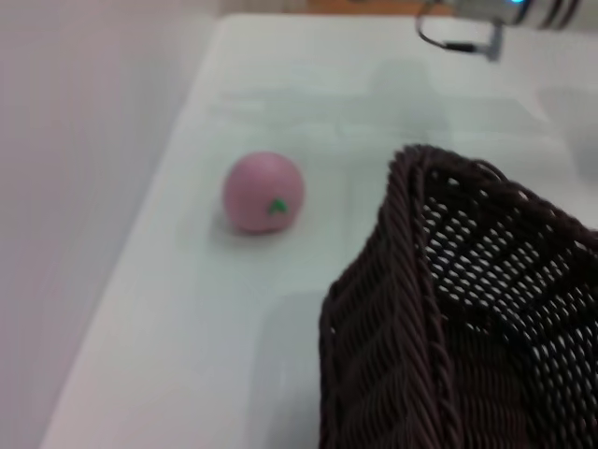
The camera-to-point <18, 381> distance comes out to 32 cm.
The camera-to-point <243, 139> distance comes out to 55 cm.
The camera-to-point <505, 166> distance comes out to 52 cm.
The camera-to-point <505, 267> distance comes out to 34 cm.
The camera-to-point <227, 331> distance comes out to 40 cm.
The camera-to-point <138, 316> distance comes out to 41 cm.
